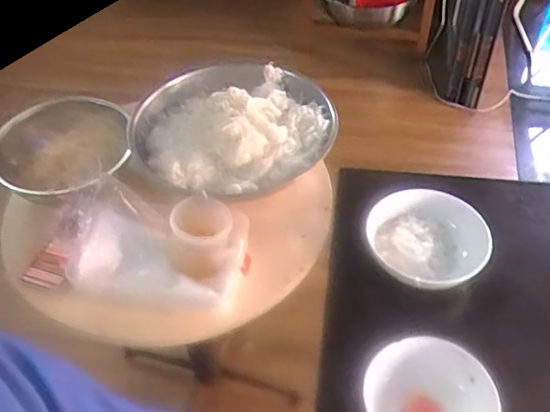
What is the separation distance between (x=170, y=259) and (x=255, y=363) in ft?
2.54

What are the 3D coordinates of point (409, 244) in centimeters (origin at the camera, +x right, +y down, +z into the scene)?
(22.3, 6.3, 92.9)

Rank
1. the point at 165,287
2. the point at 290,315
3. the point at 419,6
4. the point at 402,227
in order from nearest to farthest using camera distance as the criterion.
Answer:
1. the point at 165,287
2. the point at 402,227
3. the point at 290,315
4. the point at 419,6

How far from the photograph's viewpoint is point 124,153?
3.018 feet

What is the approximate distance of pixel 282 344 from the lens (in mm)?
1570

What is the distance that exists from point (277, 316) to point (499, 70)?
54.30 inches

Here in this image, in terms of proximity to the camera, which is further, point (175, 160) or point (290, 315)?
point (290, 315)

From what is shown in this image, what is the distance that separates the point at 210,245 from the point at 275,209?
170 millimetres

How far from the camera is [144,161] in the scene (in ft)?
3.20

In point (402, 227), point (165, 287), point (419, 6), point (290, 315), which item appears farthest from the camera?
point (419, 6)

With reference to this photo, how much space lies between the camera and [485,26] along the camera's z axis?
2.12 meters

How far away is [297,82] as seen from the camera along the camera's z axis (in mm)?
1075

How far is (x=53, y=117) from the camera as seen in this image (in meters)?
1.11

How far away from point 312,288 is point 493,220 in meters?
0.55

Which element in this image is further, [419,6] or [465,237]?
[419,6]

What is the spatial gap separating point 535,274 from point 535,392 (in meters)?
0.26

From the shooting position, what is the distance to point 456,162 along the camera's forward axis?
246.7 centimetres

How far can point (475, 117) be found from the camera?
229.5cm

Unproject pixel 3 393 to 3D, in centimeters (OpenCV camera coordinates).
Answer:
(-11.5, 7.9, 23.8)

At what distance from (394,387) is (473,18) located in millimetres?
1846

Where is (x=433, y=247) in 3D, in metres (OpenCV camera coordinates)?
(0.257, 0.067, 0.911)

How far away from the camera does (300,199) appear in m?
0.99

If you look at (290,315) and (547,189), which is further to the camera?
(290,315)
